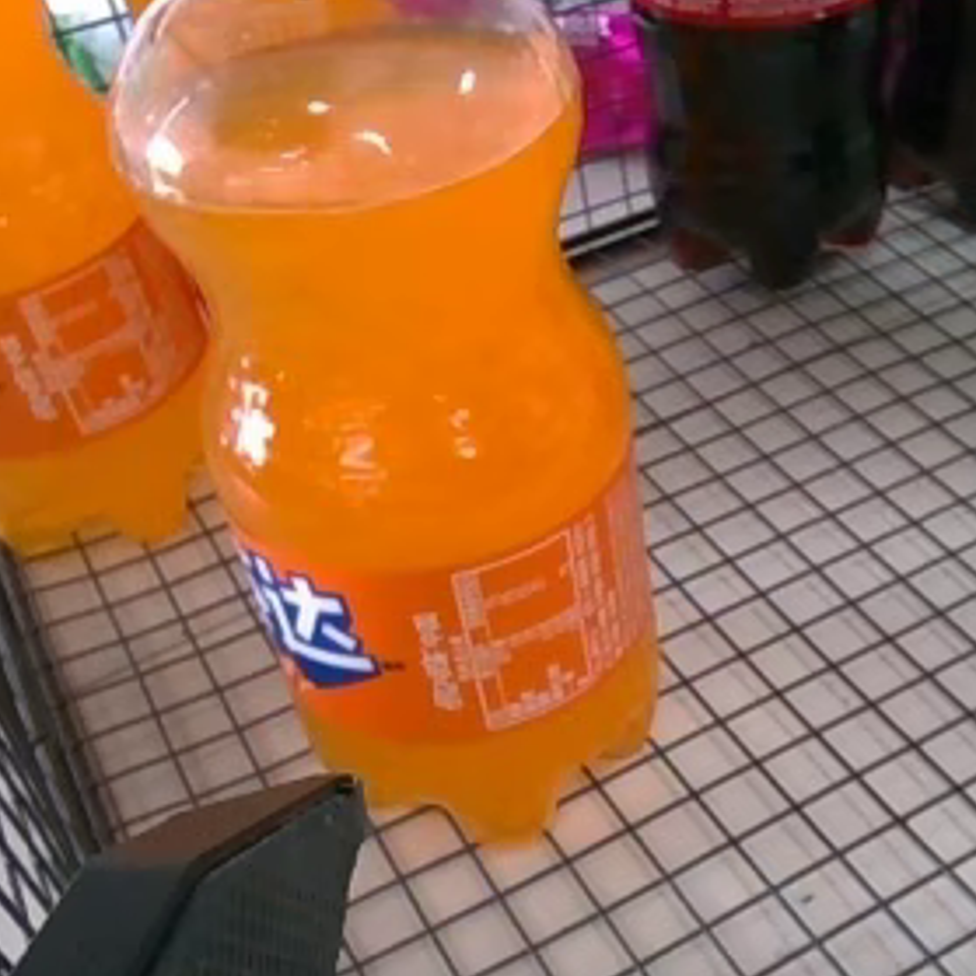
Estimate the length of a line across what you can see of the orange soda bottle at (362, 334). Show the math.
True span ≈ 5.2 cm
Edges: (211, 360), (590, 297)
Span in the image = sqrt((590 - 211)^2 + (360 - 297)^2) = 384 px
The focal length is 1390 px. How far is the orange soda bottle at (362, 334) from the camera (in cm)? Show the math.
Distance = focal length * true span / span in the image = 1390 * 5.2 / 384 = 18.8 cm
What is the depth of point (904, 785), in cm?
24.8
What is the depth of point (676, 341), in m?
0.350
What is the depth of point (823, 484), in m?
0.307
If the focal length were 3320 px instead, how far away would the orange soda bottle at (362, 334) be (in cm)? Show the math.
Distance = focal length * true span / span in the image = 3320 * 5.2 / 384 = 45.0 cm
